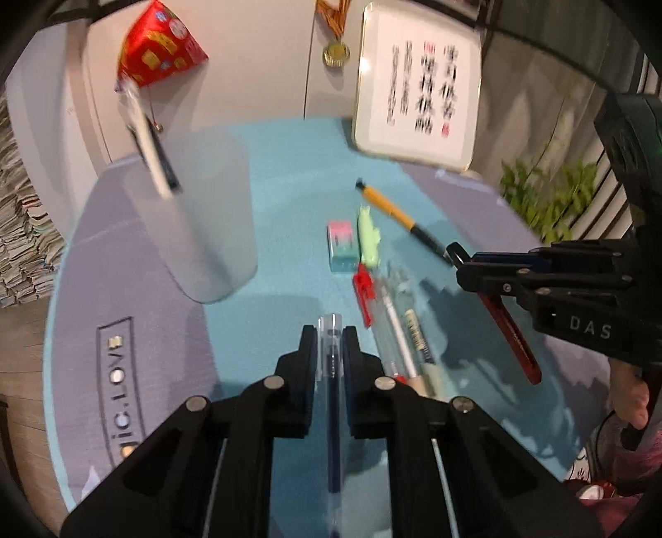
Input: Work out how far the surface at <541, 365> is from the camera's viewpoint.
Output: 16.1 centimeters
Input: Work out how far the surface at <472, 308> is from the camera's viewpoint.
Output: 19.2 centimeters
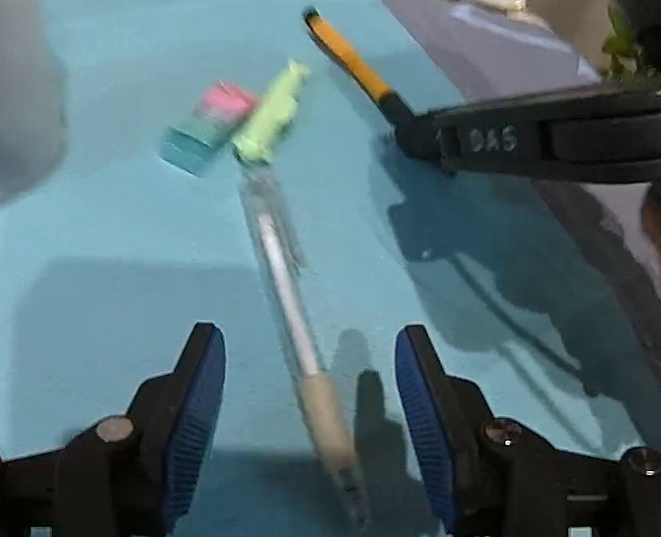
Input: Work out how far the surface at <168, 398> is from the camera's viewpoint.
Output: 8.9 centimeters
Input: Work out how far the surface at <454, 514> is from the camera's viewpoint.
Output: 6.6 centimeters
